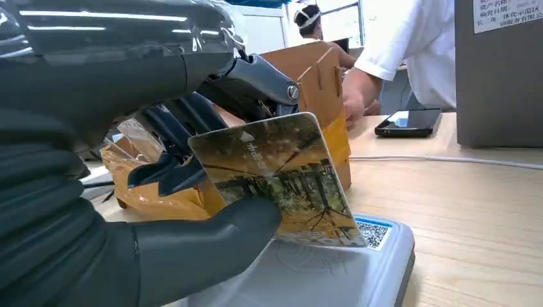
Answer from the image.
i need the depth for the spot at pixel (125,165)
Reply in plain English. The depth of the spot at pixel (125,165) is 30.2 centimeters.
